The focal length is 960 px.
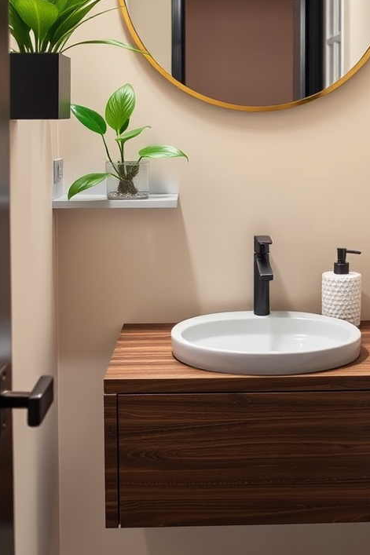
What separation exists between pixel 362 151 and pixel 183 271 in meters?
0.53

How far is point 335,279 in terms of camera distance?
7.37 feet

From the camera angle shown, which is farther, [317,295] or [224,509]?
[317,295]

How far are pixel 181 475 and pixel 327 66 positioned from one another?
3.35ft

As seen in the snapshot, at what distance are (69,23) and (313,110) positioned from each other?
80 cm

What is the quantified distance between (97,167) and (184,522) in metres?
0.88

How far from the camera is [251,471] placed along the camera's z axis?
195 centimetres

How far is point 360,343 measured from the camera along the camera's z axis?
214 centimetres

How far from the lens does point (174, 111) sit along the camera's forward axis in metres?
2.32

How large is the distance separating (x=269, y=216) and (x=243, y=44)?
16.7 inches

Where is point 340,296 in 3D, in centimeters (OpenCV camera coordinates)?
(37, 4, 224)

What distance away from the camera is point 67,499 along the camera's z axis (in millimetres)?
2449

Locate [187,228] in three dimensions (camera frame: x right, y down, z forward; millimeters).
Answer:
(7, -121, 2357)

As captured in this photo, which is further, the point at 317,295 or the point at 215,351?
the point at 317,295

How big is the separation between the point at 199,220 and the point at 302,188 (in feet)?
0.87

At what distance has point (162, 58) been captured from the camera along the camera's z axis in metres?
2.29

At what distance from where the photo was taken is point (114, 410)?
1953 millimetres

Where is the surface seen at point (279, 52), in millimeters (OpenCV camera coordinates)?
(226, -540, 2262)

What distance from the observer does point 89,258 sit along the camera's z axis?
2.37 m

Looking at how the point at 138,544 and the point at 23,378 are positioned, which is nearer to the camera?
the point at 23,378

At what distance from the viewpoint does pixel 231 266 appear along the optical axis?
2.36 metres
